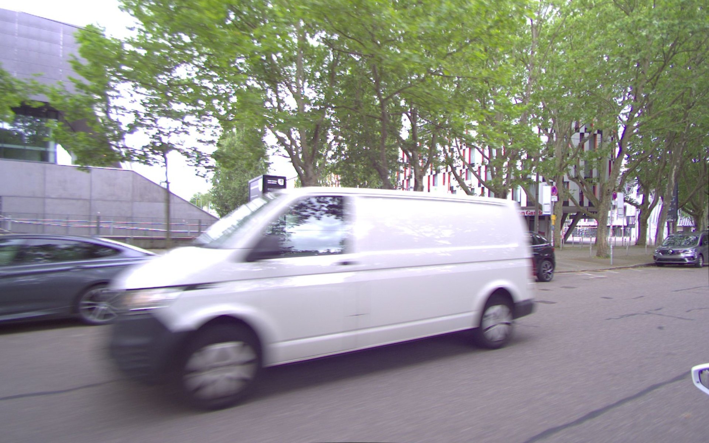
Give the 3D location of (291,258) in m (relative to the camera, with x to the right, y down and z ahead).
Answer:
(-0.61, 0.31, 3.35)

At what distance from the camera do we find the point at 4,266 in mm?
5423

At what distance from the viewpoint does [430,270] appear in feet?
13.5

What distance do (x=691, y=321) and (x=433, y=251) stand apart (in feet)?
16.8

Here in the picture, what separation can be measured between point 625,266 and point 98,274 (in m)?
19.8

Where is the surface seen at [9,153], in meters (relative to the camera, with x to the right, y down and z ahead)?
(-32.03, -6.28, 33.48)

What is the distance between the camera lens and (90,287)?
5.86 metres

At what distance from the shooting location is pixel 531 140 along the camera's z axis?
15.9 m

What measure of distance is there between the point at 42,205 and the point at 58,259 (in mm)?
29709

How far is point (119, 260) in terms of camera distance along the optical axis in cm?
616

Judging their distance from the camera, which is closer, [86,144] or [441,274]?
[441,274]

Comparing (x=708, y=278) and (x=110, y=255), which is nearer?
(x=110, y=255)

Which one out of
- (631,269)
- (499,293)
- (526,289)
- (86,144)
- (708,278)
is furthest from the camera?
(631,269)

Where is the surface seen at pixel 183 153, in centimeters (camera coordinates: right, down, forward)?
(-852, -335, 1784)

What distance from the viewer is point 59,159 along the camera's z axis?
2928 centimetres

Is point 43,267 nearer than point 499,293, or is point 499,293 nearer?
point 499,293

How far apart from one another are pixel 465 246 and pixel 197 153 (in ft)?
45.4

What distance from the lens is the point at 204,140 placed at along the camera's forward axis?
15.8 metres

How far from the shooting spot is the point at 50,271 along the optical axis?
5717 millimetres

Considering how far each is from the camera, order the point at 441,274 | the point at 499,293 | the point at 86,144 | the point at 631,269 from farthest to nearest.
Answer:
the point at 631,269 → the point at 86,144 → the point at 499,293 → the point at 441,274

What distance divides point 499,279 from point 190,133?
15.1m

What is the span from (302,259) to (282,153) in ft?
62.0

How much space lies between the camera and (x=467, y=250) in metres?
4.47
